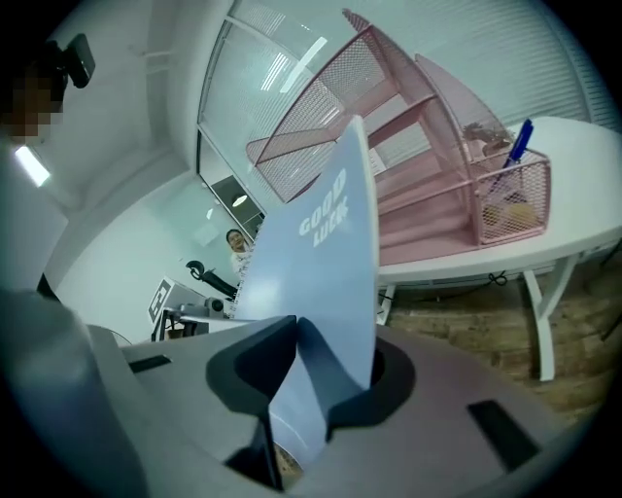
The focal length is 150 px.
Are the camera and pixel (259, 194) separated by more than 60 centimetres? Yes
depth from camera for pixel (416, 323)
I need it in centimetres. 72.3 centimetres
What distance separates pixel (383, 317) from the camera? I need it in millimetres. 849 millimetres
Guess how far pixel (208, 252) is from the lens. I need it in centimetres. 170.2 centimetres
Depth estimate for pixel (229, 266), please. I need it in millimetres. 1833 millimetres
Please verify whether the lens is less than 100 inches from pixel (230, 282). Yes
